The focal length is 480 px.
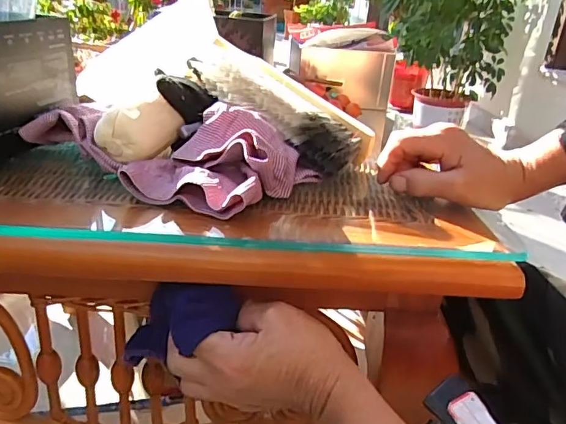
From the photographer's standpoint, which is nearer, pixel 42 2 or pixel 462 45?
pixel 42 2

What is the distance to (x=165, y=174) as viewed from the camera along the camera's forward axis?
39.0cm

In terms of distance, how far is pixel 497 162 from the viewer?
1.285 ft

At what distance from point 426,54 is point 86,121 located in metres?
1.888

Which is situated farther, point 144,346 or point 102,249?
point 144,346

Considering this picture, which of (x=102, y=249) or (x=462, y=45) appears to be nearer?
(x=102, y=249)

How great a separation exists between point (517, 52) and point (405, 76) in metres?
0.580

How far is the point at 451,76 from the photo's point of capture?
221.9 centimetres

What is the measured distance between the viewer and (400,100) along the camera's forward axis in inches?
108.35

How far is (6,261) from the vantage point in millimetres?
331

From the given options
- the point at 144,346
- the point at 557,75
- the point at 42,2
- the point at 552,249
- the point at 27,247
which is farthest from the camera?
the point at 557,75

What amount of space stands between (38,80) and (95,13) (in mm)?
826

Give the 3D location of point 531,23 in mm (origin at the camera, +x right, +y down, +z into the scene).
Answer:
(1178, -892, 2261)

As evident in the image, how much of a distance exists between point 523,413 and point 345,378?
230mm

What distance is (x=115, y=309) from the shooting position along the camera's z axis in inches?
14.91

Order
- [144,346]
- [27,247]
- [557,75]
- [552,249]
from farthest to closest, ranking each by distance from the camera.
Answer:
[557,75]
[552,249]
[144,346]
[27,247]

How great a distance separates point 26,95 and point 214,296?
250 millimetres

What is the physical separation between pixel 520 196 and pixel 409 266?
0.142m

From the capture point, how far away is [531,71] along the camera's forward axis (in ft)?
7.241

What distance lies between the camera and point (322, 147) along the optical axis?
42.3cm

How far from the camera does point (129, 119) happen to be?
1.276 ft

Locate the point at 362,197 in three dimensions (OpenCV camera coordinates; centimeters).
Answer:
(7.0, -1.3, 42.4)

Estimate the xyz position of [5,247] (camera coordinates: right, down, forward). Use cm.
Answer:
(-18.7, 2.4, 32.3)
